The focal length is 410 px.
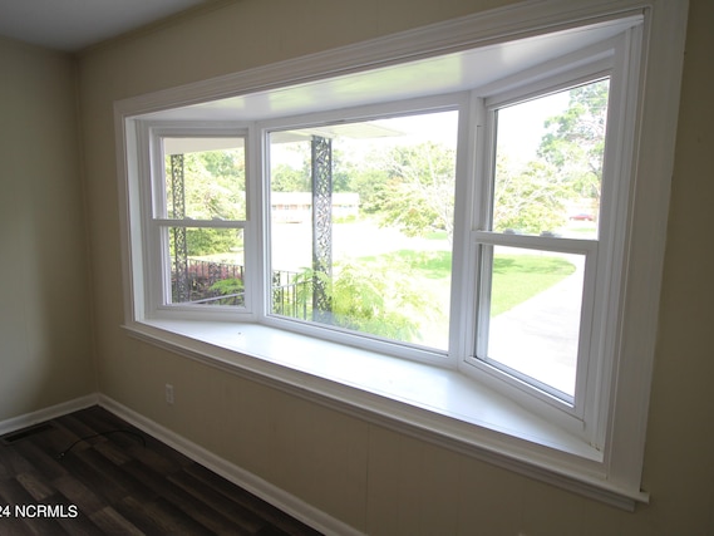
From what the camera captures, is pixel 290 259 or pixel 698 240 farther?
pixel 290 259

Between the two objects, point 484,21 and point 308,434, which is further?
point 308,434

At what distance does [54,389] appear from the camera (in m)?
3.07

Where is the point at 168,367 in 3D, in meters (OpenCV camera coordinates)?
(-1.19, 0.63, 2.63)

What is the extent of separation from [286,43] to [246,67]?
27 cm

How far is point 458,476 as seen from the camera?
1.51 meters

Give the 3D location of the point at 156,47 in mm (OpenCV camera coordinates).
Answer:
(-1169, -1288, 2415)

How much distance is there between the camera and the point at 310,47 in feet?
5.71

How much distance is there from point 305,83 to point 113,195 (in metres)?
1.82

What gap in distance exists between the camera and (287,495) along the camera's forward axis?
2081 millimetres

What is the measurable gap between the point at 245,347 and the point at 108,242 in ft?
4.80

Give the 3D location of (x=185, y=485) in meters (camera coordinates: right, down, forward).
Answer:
(-0.94, 1.20, 2.28)

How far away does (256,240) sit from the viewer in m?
2.71

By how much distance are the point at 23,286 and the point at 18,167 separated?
80cm

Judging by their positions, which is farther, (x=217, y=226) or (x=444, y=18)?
(x=217, y=226)

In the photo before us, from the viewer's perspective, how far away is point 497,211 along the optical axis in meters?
1.73

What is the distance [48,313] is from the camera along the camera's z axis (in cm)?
298

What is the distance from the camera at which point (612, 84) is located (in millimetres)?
1250

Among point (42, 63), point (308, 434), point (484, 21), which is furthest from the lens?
point (42, 63)

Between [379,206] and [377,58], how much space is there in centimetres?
80

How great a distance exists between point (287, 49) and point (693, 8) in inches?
56.8

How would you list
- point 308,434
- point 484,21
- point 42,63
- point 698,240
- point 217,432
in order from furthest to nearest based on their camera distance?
point 42,63
point 217,432
point 308,434
point 484,21
point 698,240

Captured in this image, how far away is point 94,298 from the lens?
3162mm
